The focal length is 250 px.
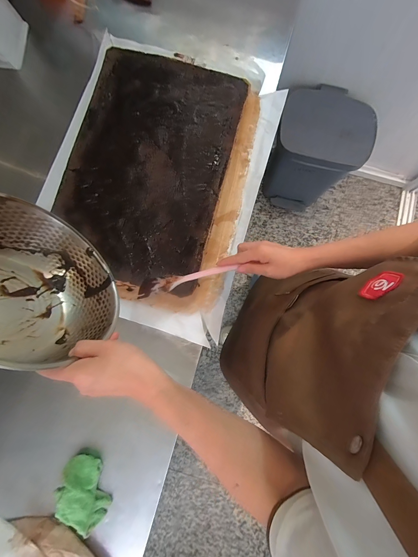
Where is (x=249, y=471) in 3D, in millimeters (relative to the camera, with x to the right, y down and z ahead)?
(44, 213, 271)

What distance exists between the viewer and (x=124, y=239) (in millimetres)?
549

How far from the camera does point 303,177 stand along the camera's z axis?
1.143 m

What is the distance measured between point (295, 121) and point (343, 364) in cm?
105.4

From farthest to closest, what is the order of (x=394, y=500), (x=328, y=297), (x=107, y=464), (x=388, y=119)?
(x=388, y=119)
(x=107, y=464)
(x=328, y=297)
(x=394, y=500)

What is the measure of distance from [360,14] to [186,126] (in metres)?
0.978

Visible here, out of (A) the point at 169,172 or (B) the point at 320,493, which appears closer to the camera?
(B) the point at 320,493

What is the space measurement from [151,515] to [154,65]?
40.79 inches

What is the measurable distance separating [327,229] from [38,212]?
143.5 centimetres

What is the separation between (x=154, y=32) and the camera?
0.684m

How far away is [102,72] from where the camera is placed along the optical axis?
1.994 feet

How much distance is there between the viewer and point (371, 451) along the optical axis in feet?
0.601

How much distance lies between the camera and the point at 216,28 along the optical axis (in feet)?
2.747

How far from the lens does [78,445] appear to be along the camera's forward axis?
535 millimetres

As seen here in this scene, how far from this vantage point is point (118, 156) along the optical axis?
0.575 metres

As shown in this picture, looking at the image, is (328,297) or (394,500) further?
(328,297)

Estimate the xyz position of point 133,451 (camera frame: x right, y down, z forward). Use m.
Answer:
(-0.164, 0.375, 0.532)

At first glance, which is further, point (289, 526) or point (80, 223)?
point (80, 223)

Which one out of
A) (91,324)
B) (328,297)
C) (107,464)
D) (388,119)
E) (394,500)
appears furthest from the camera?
(388,119)

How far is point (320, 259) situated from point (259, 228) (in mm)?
1064

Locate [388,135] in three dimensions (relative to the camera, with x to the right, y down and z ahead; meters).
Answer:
(0.934, -0.744, 1.277)

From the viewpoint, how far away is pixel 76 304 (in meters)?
0.428

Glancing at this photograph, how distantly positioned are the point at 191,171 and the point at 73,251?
0.313 meters
